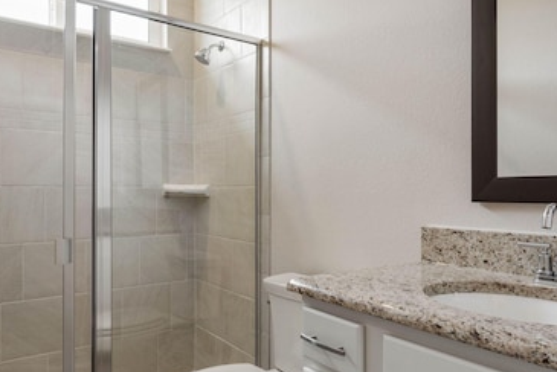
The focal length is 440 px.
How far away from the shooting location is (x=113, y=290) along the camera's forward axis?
6.25ft

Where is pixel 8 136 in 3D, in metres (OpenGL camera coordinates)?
(-0.90, 0.16, -1.48)

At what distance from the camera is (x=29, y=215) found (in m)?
1.48

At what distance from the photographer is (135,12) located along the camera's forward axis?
6.29 ft

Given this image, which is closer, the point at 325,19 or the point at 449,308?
the point at 449,308

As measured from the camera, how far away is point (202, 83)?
217cm

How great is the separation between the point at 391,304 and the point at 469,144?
26.3 inches

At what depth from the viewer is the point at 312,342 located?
40.6 inches

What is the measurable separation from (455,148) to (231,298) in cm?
134

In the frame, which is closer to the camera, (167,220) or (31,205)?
(31,205)

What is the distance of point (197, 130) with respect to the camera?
217 cm

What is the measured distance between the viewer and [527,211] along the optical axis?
1172 mm

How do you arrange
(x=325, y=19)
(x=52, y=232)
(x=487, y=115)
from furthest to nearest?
(x=325, y=19) > (x=52, y=232) > (x=487, y=115)

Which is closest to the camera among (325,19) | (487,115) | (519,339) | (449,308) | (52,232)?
(519,339)

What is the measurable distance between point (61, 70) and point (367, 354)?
50.6 inches

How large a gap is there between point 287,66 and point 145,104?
67 centimetres

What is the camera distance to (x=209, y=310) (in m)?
2.17

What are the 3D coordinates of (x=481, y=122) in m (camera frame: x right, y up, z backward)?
(0.58, 0.18, -1.25)

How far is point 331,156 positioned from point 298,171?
24 cm

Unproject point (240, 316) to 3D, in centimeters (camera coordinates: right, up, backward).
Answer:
(-19, -66, -218)

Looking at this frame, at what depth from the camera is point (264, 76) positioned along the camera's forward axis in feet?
7.24

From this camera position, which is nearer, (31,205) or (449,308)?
(449,308)

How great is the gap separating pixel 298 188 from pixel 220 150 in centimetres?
47
